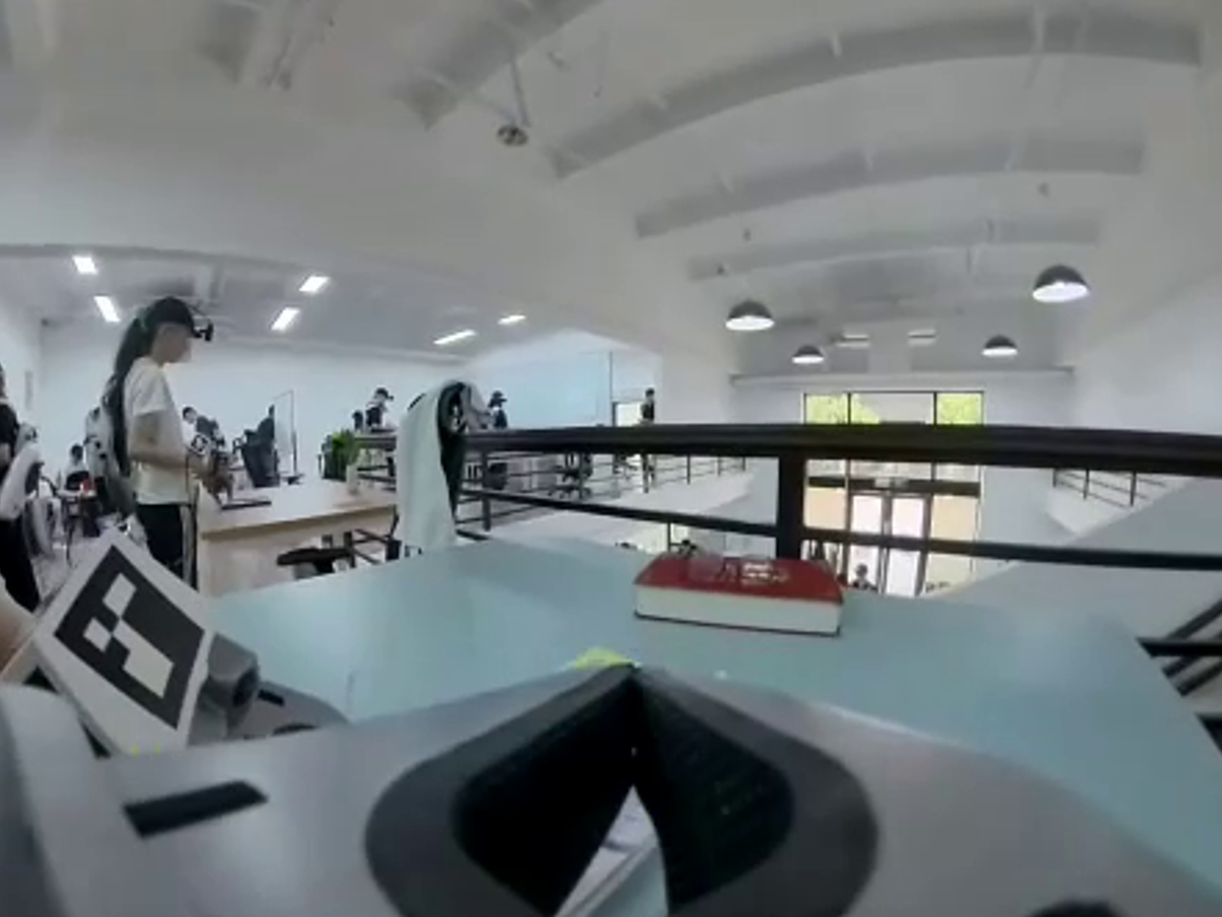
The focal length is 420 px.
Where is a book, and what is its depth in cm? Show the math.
Position in the image: (785, 597)
Opposite edges: (635, 584), (840, 600)
Size in the image = √((840 − 635)² + (600 − 584)²) = 206 px
Real size ≈ 27.0 cm
Depth = focal length × real size ÷ size in the image = 420 × 27.0 ÷ 206 = 55.0 cm
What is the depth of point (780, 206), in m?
4.041
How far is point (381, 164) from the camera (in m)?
2.588
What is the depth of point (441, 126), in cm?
271.1
